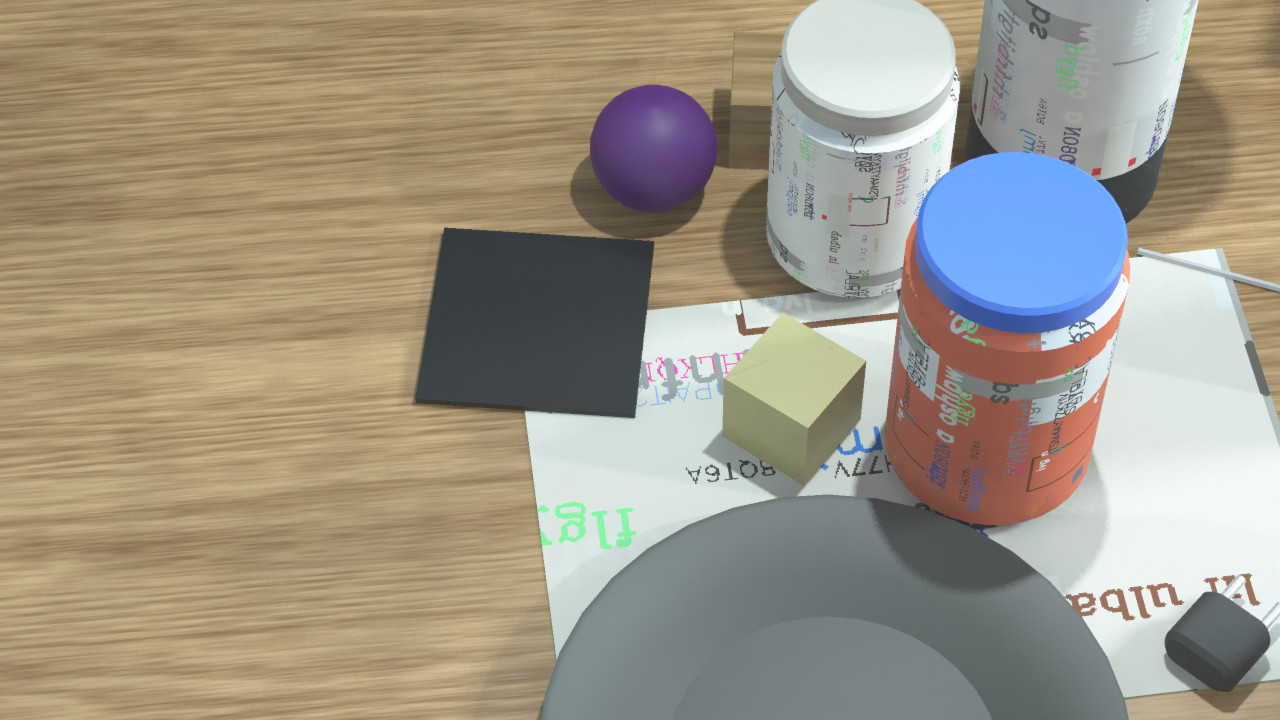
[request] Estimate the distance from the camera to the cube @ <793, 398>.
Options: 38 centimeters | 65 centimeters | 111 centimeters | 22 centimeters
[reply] 111 centimeters
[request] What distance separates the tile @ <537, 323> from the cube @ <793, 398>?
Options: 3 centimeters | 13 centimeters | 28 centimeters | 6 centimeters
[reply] 13 centimeters
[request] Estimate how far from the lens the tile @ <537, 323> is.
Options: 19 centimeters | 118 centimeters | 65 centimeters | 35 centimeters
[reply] 118 centimeters
